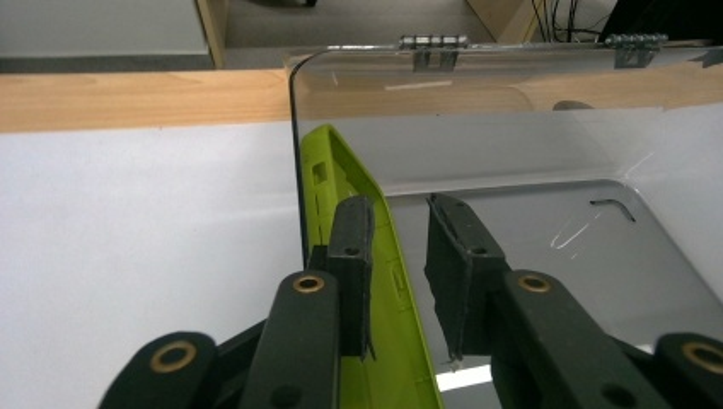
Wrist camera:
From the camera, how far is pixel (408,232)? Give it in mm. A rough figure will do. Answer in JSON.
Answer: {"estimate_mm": 218}
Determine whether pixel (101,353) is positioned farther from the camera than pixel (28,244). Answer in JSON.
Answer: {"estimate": false}
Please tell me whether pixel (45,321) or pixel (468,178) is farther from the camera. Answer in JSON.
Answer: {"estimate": "pixel (468,178)"}
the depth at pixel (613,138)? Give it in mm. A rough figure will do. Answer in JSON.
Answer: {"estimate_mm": 283}
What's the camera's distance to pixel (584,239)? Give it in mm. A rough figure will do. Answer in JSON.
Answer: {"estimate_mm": 224}
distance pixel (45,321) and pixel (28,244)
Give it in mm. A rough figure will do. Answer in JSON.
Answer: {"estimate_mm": 50}
